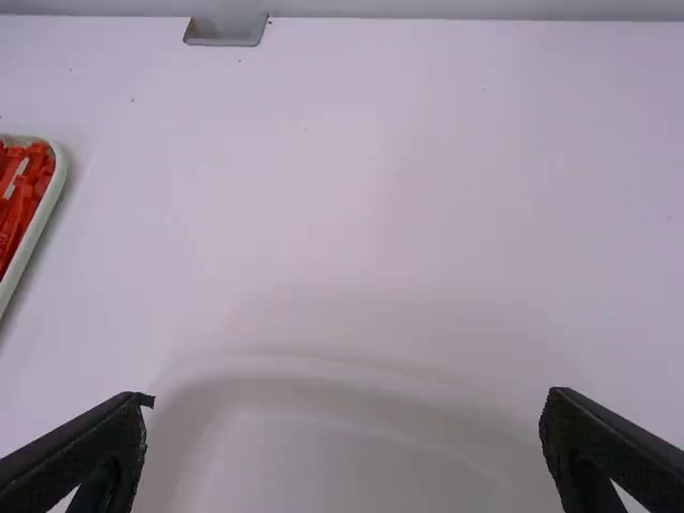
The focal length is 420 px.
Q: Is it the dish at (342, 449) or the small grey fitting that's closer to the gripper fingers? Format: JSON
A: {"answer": "dish"}
